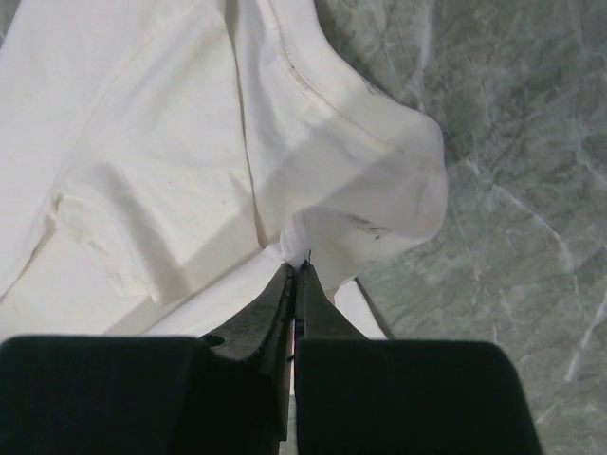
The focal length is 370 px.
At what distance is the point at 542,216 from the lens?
192mm

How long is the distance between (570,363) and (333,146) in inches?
7.70

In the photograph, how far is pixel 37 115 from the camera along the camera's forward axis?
0.271 meters

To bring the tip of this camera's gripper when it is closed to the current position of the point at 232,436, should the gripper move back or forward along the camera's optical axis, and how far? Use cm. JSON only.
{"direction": "back", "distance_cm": 10.0}

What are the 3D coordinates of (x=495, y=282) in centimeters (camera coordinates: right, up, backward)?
(10.8, -3.3, -21.7)

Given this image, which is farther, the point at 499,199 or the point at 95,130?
the point at 95,130

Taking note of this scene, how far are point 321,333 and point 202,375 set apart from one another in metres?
0.047

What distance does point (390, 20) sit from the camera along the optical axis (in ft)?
0.571

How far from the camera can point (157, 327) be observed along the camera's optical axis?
33.1 cm

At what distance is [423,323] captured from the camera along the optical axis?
0.247 meters

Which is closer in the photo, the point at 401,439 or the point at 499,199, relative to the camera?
the point at 401,439

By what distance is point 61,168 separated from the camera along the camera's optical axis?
0.941 feet

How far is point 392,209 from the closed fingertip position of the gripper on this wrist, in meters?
0.083

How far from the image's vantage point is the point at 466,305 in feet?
0.756

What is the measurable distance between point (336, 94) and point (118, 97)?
147mm

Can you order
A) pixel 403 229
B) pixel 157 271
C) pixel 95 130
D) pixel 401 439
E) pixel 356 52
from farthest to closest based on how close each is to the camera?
pixel 157 271
pixel 95 130
pixel 403 229
pixel 356 52
pixel 401 439

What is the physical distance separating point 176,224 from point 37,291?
22.3 cm

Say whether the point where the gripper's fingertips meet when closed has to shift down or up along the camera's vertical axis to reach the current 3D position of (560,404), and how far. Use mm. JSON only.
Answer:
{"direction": "down", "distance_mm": 99}

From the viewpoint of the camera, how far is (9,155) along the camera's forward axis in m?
0.301

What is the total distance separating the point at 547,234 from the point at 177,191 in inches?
8.96

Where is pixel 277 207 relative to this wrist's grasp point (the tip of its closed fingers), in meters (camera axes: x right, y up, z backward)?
(-0.016, 0.030, -0.089)

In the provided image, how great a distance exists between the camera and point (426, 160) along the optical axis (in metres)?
0.194

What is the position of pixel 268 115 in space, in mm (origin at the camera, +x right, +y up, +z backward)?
(-24, 63, -211)

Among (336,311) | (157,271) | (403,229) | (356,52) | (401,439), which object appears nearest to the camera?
(401,439)

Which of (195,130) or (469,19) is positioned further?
(195,130)

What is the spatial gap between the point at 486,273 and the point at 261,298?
0.162 m

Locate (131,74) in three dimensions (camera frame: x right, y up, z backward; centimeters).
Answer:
(-11.1, 9.4, -22.8)
